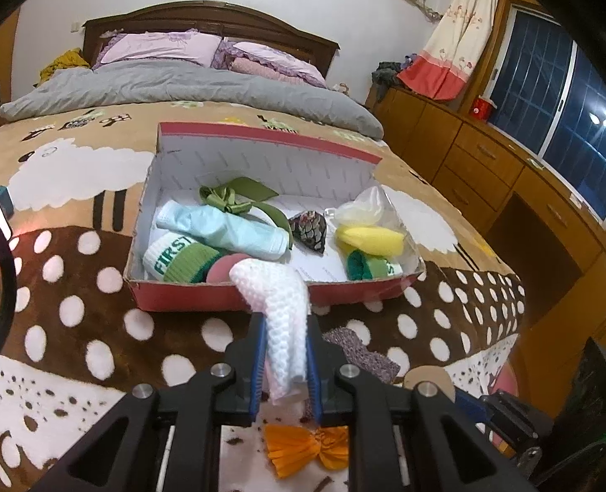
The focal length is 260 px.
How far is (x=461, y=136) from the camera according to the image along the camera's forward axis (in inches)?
49.85

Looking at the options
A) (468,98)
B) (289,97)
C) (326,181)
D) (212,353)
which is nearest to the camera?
(212,353)

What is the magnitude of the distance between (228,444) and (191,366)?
64 millimetres

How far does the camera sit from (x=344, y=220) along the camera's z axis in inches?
10.88

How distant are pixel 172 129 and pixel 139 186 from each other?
9.9 centimetres

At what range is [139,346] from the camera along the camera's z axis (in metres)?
0.151

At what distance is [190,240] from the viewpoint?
0.646 feet

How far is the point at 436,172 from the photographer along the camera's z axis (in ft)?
4.854

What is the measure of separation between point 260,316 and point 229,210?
0.153 m

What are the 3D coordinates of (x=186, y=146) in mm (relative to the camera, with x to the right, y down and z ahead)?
(-123, -108, 239)

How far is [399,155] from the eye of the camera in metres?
1.759

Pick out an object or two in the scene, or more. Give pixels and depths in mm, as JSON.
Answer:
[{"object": "white cloth", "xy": [281, 321], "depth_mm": 110}]

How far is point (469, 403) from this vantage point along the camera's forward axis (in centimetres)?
12.5

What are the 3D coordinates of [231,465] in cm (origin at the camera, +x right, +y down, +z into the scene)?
(-4.3, 14.4, 11.6)

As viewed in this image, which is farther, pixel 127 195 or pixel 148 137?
pixel 148 137

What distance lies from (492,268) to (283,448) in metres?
0.570

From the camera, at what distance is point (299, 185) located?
0.331 metres

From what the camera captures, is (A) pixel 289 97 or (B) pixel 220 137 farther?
(A) pixel 289 97
